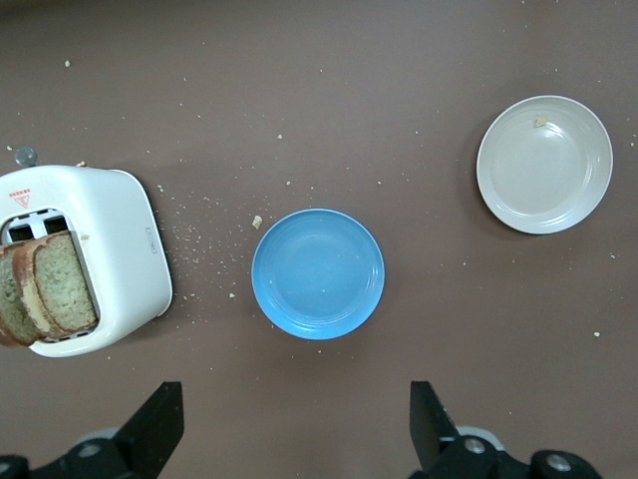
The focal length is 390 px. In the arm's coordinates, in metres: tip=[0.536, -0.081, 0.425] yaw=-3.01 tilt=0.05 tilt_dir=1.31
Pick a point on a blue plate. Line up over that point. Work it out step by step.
Blue plate: pixel (317, 263)
Going straight down, the gripper lands at: (321, 246)
Gap right in the image ≈ -0.007 m
Gap up in the image ≈ -0.027 m
Image right, in the arm's axes = (cos(yaw), sin(yaw)) = (cos(-3.01), sin(-3.01)) = (-0.991, -0.131)
Image up, in the arm's axes = (-sin(yaw), cos(yaw)) = (0.131, -0.991)
Move = gap right × image right + gap up × image up = -0.007 × (-0.991, -0.131) + (-0.027) × (0.131, -0.991) = (0.003, 0.028) m
New position = tip + move = (0.536, -0.081) + (0.003, 0.028) = (0.539, -0.053) m
Length of the move = √(0.003² + 0.028²) = 0.028 m
Lined up before the move (within 0.02 m)? 0.028 ≥ 0.02, so no
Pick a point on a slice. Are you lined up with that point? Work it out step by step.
Slice: pixel (47, 269)
Going straight down, the gripper lands at: (321, 246)
Gap right in the image ≈ -0.277 m
Gap up in the image ≈ 0.008 m (measured parallel to the ground, though from here the point appears below the landing spot)
Image right, in the arm's axes = (cos(yaw), sin(yaw)) = (cos(-3.01), sin(-3.01)) = (-0.991, -0.131)
Image up, in the arm's axes = (-sin(yaw), cos(yaw)) = (0.131, -0.991)
Move = gap right × image right + gap up × image up = -0.277 × (-0.991, -0.131) + 0.008 × (0.131, -0.991) = (0.276, 0.028) m
New position = tip + move = (0.536, -0.081) + (0.276, 0.028) = (0.812, -0.053) m
Length of the move = √(0.276² + 0.028²) = 0.277 m
Lined up (within 0.02 m)? 0.277 ≥ 0.02, so no
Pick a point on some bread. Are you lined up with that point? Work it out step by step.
Bread: pixel (18, 331)
Going straight down, the gripper lands at: (321, 246)
Gap right in the image ≈ -0.306 m
Gap up in the image ≈ -0.053 m
Image right, in the arm's axes = (cos(yaw), sin(yaw)) = (cos(-3.01), sin(-3.01)) = (-0.991, -0.131)
Image up, in the arm's axes = (-sin(yaw), cos(yaw)) = (0.131, -0.991)
Move = gap right × image right + gap up × image up = -0.306 × (-0.991, -0.131) + (-0.053) × (0.131, -0.991) = (0.296, 0.093) m
New position = tip + move = (0.536, -0.081) + (0.296, 0.093) = (0.832, 0.012) m
Length of the move = √(0.296² + 0.093²) = 0.310 m
Lined up (within 0.02 m)? 0.310 ≥ 0.02, so no
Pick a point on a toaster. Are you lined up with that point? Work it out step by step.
Toaster: pixel (103, 205)
Going straight down, the gripper lands at: (321, 246)
Gap right in the image ≈ -0.256 m
Gap up in the image ≈ 0.071 m
Image right, in the arm's axes = (cos(yaw), sin(yaw)) = (cos(-3.01), sin(-3.01)) = (-0.991, -0.131)
Image up, in the arm's axes = (-sin(yaw), cos(yaw)) = (0.131, -0.991)
Move = gap right × image right + gap up × image up = -0.256 × (-0.991, -0.131) + 0.071 × (0.131, -0.991) = (0.263, -0.037) m
New position = tip + move = (0.536, -0.081) + (0.263, -0.037) = (0.799, -0.118) m
Length of the move = √(0.263² + (-0.037)²) = 0.266 m
Lined up (within 0.02 m)? 0.266 ≥ 0.02, so no
